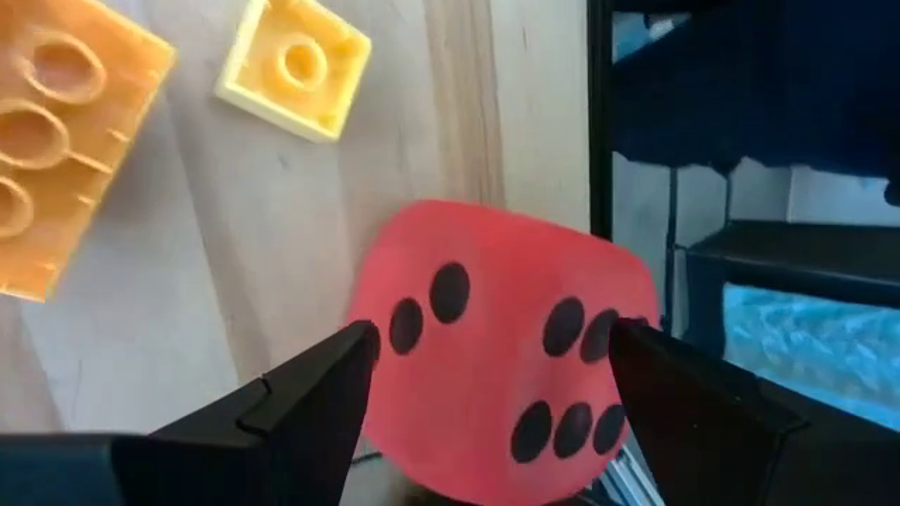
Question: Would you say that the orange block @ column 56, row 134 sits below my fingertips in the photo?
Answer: no

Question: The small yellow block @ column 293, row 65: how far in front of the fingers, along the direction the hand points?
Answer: 40 mm

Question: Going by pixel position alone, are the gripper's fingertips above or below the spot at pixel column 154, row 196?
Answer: below

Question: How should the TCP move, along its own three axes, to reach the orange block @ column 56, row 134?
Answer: 97 mm left, then 47 mm up, then 5 mm forward

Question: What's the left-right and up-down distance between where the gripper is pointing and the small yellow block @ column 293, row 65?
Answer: 55 mm left, then 63 mm up

